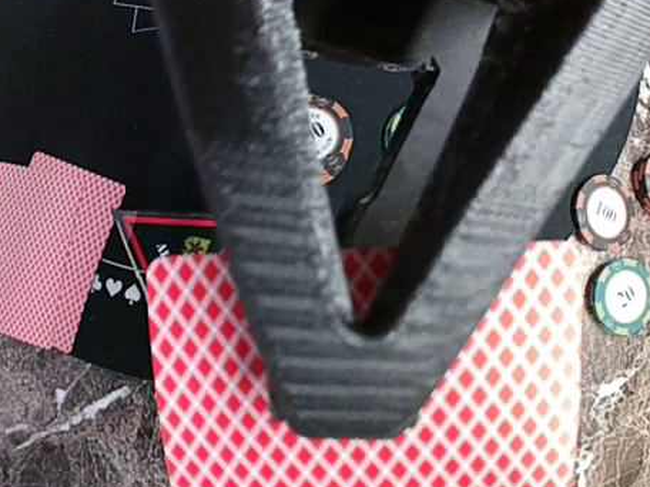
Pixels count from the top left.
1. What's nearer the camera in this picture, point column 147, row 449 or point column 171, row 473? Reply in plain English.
That's point column 171, row 473.
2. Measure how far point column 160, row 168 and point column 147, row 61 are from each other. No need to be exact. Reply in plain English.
Somewhere around 60 millimetres.
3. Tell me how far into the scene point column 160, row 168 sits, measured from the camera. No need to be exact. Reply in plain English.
The depth is 227 millimetres.
